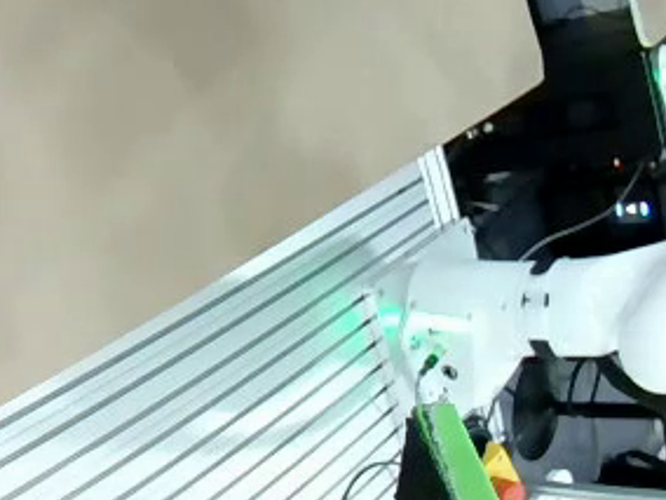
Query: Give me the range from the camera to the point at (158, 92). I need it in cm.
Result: 59.8 cm.
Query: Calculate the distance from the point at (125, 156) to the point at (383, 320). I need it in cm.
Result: 51.9 cm.
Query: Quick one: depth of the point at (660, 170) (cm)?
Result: 197.3 cm.
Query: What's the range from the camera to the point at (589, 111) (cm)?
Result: 201.2 cm.
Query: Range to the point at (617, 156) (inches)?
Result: 78.5 in.
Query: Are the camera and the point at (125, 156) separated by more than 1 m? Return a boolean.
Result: False
